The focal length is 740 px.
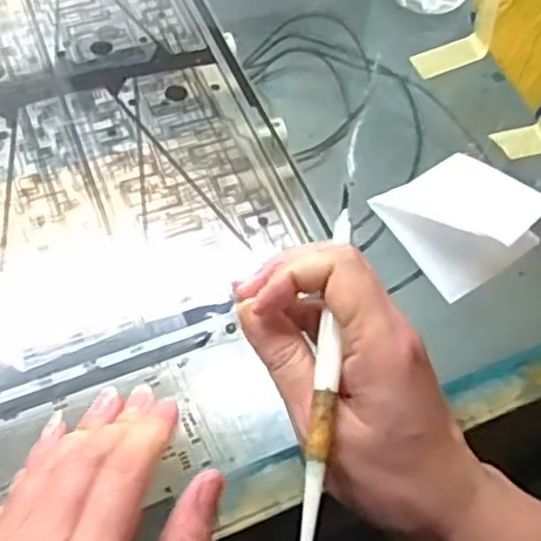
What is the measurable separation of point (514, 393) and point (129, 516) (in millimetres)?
194

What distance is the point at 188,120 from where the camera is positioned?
0.419m

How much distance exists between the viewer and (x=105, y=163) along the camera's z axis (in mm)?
397

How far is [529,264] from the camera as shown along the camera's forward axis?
620 mm

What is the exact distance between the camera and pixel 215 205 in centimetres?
39.1

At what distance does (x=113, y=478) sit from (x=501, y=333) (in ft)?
1.275

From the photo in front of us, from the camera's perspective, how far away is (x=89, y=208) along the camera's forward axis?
1.255ft

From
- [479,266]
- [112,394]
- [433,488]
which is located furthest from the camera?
[479,266]

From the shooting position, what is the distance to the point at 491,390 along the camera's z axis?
1.205 feet

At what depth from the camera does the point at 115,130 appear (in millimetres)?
409

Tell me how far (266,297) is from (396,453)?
0.245ft

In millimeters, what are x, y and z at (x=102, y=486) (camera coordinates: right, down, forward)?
(-61, 76, 275)

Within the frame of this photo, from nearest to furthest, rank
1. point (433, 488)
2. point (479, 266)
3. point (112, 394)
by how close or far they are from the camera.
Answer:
point (433, 488), point (112, 394), point (479, 266)

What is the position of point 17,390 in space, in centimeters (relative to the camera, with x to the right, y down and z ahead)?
(-11.4, 5.2, 33.5)

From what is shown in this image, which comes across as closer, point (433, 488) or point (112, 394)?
point (433, 488)

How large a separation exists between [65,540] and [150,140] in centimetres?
21.9

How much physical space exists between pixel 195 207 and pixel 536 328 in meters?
0.338

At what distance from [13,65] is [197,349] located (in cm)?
21.3

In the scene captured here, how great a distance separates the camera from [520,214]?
38.1 cm

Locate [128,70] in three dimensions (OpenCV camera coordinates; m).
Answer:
(-0.087, -0.122, 0.433)

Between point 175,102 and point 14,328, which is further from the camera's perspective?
point 175,102

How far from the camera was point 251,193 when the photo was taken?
0.400 m
